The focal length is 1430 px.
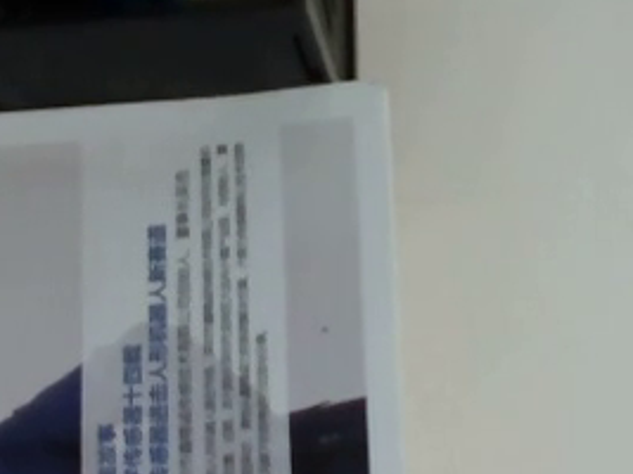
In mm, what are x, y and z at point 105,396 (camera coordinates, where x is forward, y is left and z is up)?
(345, 50, -38)

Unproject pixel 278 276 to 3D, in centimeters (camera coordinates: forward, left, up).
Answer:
(34.8, 0.9, -0.9)

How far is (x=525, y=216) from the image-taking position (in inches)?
15.65

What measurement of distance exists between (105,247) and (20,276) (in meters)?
0.022

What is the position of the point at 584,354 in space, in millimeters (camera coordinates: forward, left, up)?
(383, -72, -31)

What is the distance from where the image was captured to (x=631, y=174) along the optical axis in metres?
0.397

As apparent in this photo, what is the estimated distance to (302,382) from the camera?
1.116 feet

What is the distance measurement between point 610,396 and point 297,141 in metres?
0.108

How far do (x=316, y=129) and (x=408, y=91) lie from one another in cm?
6.5

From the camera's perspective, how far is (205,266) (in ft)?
1.154

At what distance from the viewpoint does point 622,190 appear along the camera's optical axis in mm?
396

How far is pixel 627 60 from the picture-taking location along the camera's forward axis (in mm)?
407

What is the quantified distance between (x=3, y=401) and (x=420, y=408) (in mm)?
109

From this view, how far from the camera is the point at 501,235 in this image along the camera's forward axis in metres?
0.397

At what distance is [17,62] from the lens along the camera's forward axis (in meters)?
0.335

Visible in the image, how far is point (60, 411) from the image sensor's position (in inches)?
13.58

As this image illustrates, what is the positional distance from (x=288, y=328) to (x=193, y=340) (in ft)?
0.076

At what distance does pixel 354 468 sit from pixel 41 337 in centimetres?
8.3
